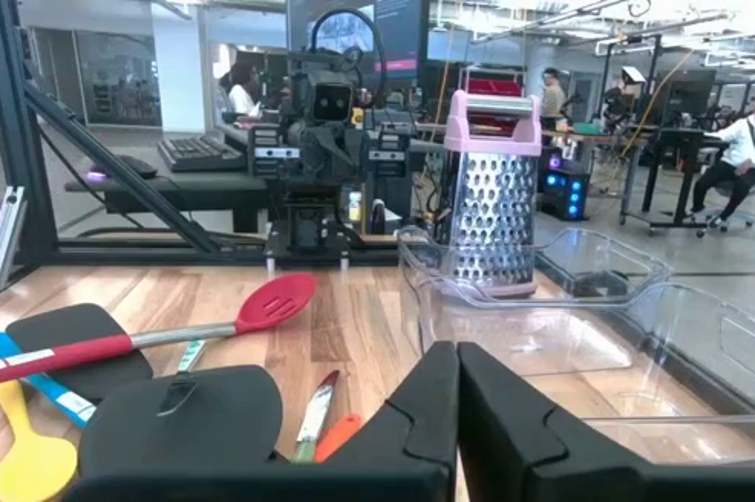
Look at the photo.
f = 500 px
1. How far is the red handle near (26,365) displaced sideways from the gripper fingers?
29.9 centimetres to the left
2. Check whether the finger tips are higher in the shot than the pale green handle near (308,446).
yes
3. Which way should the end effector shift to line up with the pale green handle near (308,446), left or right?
left
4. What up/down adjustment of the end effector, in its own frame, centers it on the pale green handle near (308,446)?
18.2 centimetres down
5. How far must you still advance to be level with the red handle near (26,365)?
~22.6 centimetres
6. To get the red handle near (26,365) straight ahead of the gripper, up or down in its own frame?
down
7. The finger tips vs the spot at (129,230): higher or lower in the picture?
lower
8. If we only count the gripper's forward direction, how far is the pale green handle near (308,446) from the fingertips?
~19.4 centimetres
